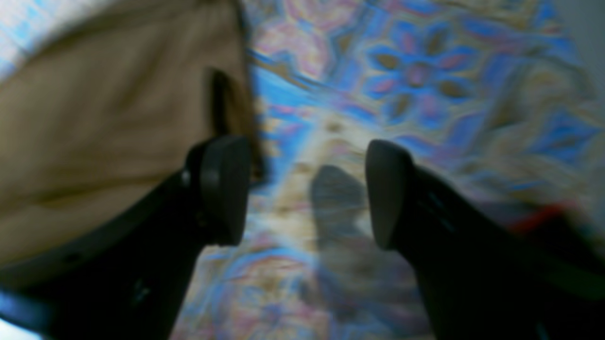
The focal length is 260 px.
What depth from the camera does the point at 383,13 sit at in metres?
0.172

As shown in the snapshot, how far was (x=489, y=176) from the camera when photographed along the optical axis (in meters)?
0.152

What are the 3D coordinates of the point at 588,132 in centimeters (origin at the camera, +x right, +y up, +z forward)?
(16.1, 2.1, 14.3)

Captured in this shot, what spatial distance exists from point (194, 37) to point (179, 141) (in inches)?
3.41

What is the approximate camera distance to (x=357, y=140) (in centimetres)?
16.9

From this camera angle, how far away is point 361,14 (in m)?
0.175

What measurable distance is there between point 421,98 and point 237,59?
13.2cm

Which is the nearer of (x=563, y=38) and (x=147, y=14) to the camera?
(x=563, y=38)

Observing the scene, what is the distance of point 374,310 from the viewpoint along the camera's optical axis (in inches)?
6.30

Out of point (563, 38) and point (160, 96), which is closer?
point (563, 38)

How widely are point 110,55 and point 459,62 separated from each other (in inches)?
10.46

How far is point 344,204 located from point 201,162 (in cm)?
10.8

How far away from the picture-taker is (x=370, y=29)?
0.173m

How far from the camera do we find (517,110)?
5.97 inches

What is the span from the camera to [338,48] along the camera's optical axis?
0.177m

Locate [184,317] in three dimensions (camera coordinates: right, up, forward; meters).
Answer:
(-0.085, -0.105, 0.184)

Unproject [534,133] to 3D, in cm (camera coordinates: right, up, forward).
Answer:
(13.5, 2.2, 14.9)

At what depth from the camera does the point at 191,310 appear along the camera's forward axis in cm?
18.4

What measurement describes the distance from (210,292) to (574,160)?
240mm

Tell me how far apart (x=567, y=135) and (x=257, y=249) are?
19.9 centimetres
